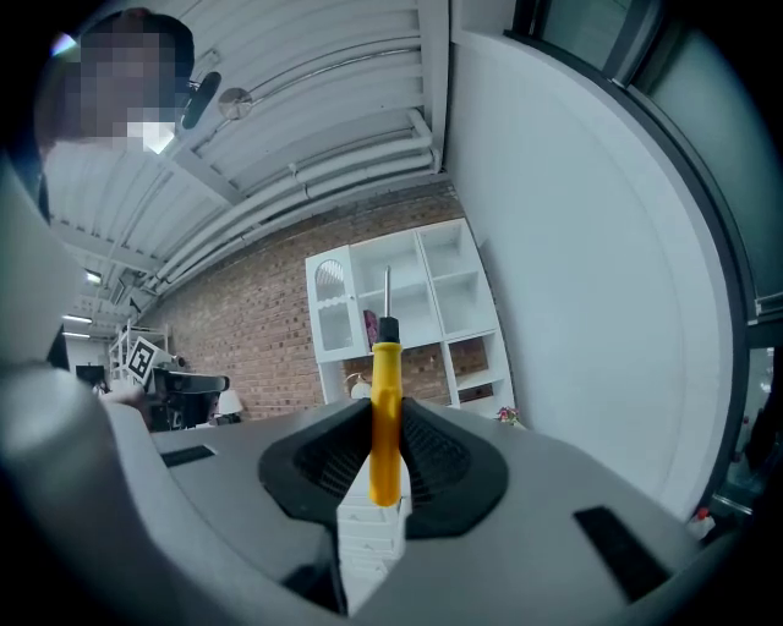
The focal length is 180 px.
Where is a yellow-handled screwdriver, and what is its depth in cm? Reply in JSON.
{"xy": [387, 372], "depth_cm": 11.0}
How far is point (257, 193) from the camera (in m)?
1.123
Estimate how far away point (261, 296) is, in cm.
150.4
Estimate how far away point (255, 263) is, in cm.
158.1
